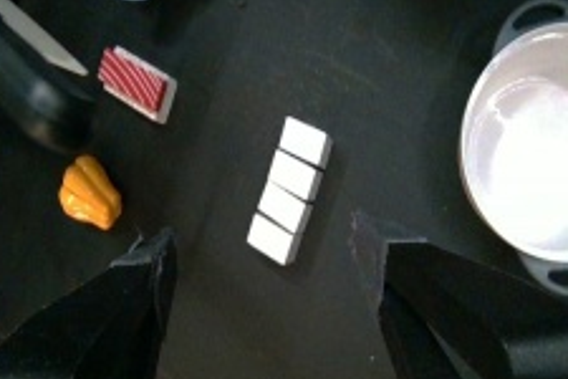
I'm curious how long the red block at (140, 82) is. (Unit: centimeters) 9.6
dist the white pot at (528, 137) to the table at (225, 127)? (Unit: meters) 0.284
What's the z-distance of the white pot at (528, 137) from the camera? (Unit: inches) 12.8
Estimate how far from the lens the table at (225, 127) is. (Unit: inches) 17.5
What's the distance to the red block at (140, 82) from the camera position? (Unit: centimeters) 45.6
